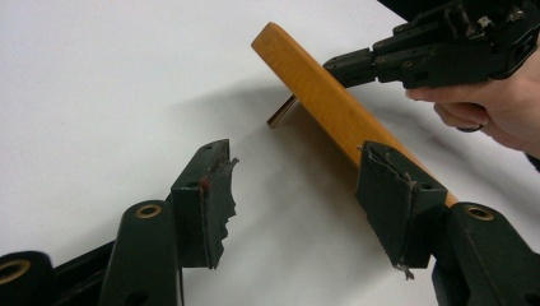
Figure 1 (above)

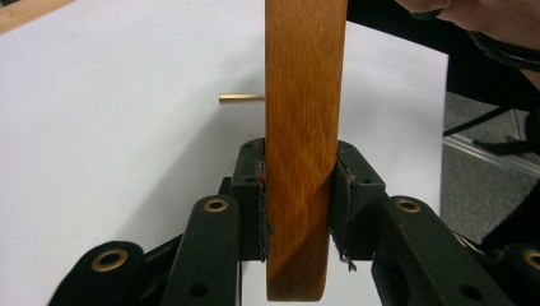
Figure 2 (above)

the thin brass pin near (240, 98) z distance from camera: 29.9 centimetres.
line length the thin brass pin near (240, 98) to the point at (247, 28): 14.7 centimetres.
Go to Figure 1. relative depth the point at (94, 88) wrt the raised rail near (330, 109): 4.9 centimetres.
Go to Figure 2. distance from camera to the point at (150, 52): 33.0 centimetres.
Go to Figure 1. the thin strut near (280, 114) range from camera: 23.2 centimetres.
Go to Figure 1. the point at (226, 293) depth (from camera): 15.0 centimetres.
